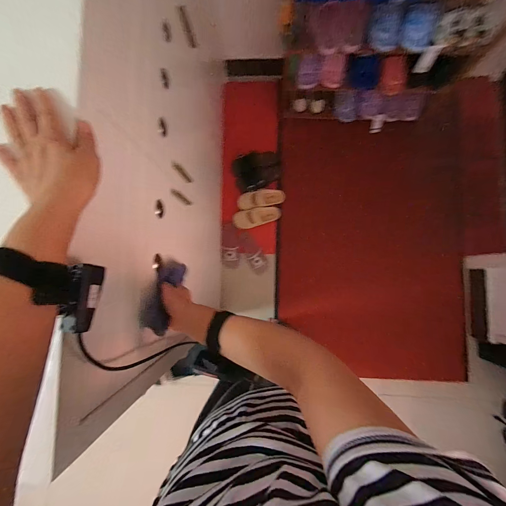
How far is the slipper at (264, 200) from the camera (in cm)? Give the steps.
Edge pixels: (237, 202), (285, 195)
Physical size parallel to the image plane ≈ 22.4 cm
Apparent size = √((285 − 237)² + (202 − 195)²) = 49 px
Focal length ≈ 250 px
Distance from the camera = focal length × physical size / apparent size = 250 × 22.4 / 49 = 114.3 cm
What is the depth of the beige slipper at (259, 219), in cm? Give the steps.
Edge pixels: (232, 222), (281, 213)
Physical size parallel to the image plane ≈ 22.9 cm
Apparent size = √((281 − 232)² + (222 − 213)²) = 50 px
Distance from the camera = focal length × physical size / apparent size = 250 × 22.9 / 50 = 114.5 cm
